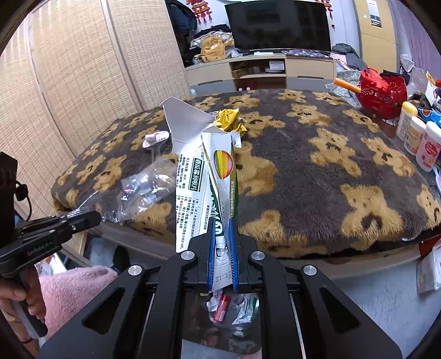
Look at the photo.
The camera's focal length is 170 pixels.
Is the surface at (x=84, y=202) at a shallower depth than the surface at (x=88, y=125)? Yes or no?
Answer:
yes
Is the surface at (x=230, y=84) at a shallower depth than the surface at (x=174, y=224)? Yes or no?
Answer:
no
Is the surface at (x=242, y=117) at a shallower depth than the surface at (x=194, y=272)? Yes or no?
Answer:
no
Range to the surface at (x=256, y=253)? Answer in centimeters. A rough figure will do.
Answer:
8
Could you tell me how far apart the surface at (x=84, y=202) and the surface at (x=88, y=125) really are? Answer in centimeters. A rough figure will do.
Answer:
65
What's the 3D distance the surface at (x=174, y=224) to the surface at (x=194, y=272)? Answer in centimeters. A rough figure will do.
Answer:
16
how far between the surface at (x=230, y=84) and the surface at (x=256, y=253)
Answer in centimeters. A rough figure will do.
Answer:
167
